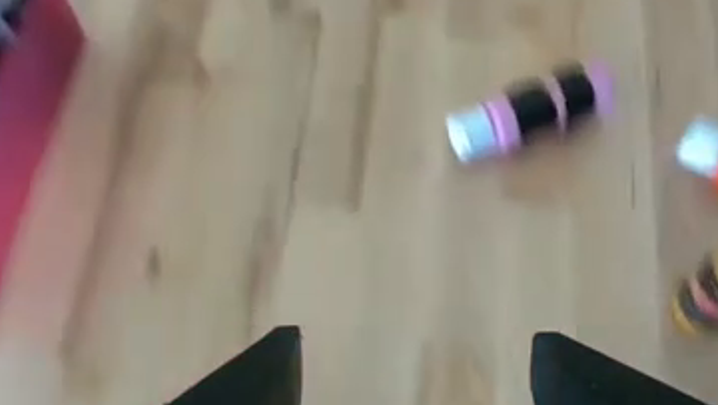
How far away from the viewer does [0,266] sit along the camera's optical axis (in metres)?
0.415

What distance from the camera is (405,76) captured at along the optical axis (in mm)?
446

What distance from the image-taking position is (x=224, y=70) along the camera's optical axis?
18.36 inches

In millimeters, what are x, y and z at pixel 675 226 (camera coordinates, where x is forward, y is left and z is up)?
(380, -187, -14)

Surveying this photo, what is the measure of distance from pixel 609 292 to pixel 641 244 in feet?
0.119

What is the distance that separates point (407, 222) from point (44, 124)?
0.263 meters

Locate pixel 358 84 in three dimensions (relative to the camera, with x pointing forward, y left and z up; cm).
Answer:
(44.8, 0.1, 8.0)

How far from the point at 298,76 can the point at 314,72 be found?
0.011 meters

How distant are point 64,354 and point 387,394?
7.86 inches

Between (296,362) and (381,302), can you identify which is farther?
(381,302)

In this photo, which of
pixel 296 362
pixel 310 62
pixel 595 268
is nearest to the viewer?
pixel 296 362

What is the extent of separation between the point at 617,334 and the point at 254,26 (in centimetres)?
32.3

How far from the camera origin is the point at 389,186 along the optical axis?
0.413 meters

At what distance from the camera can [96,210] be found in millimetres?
430

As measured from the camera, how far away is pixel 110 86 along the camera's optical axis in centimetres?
47.2

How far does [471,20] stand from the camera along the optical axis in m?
0.460

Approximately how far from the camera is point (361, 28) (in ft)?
1.535

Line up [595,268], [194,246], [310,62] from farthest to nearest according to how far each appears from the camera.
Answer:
[310,62], [194,246], [595,268]

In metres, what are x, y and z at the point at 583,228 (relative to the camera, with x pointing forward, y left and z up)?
(0.386, -0.134, -0.016)

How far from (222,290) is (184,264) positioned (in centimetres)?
3.2

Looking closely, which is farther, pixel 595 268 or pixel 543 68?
pixel 543 68

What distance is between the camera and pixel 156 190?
43.1 cm

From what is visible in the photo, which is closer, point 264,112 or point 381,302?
point 381,302
